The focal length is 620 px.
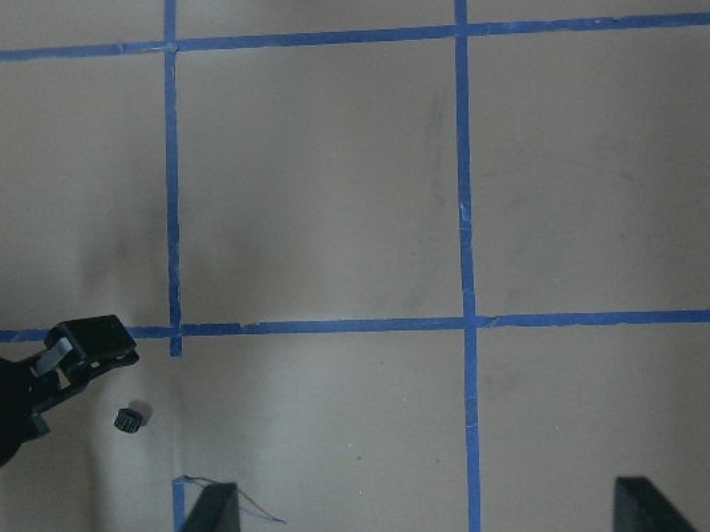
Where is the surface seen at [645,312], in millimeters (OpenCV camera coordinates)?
(234, 37, 488)

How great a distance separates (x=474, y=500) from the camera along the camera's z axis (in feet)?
1.642

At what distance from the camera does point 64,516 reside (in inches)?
20.90

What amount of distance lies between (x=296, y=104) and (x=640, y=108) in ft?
0.912

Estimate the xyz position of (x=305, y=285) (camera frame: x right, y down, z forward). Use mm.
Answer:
(-41, 17, 512)

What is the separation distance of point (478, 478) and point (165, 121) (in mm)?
393

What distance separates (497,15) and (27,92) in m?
0.398

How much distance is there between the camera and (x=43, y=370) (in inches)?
16.06

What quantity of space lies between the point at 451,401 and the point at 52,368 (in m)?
0.295

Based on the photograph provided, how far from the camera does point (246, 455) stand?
0.517 meters

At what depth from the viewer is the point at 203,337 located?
1.705 ft

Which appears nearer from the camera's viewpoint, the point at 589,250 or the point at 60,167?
the point at 589,250

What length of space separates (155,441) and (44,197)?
227mm

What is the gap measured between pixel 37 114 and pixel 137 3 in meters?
0.126

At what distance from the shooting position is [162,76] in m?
0.522

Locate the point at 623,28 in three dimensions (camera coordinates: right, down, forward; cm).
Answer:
(21.5, -19.1, 48.9)

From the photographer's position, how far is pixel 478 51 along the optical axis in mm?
499

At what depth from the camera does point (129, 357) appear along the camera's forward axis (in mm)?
461

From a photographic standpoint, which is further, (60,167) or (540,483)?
(60,167)

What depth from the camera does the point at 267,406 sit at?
515 millimetres
